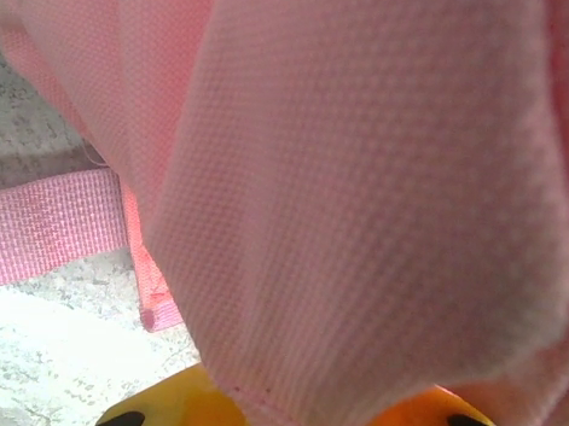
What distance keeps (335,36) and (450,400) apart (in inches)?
2.02

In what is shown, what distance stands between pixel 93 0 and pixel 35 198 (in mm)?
63

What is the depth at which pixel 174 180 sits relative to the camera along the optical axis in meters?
0.07

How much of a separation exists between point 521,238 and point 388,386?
2.1 centimetres

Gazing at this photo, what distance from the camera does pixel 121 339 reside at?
15.8cm

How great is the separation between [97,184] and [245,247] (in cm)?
8.3

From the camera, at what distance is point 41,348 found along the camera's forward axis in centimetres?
14.2

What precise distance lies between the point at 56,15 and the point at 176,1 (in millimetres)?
28

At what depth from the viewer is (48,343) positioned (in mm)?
143

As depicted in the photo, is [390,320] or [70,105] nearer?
[390,320]

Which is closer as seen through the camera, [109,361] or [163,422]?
[163,422]

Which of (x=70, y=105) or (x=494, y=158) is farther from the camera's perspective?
(x=70, y=105)

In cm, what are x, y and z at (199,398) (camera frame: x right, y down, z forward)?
(-1.3, 2.7, 7.2)

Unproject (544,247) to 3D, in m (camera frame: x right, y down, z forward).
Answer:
(0.023, 0.003, 0.042)

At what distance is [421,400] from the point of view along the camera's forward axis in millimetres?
68

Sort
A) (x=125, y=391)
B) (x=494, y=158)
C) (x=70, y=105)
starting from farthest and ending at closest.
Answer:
(x=125, y=391), (x=70, y=105), (x=494, y=158)

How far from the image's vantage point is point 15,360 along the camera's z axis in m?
0.14

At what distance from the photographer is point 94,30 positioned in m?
0.08

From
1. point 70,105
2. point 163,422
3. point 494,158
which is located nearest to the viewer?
point 494,158

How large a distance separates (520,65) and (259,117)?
0.03 meters

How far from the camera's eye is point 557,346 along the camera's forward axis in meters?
0.05

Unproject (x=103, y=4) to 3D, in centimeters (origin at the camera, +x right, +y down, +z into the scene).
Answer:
(-3.1, -3.6, 7.8)

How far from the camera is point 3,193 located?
4.64 inches
